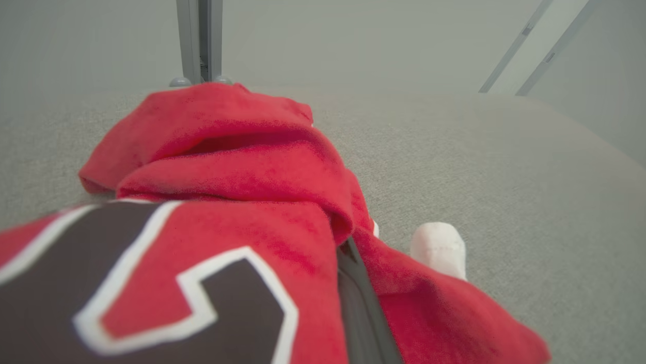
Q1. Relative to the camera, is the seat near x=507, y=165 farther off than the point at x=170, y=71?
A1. No.

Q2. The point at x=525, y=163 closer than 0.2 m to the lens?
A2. No.

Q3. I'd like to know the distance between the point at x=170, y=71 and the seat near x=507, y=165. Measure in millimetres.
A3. 552 mm.

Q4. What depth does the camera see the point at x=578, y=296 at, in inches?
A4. 6.2 in.

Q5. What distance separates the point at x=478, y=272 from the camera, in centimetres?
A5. 14.8 cm.

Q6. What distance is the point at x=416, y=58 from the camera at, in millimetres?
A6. 790 mm.

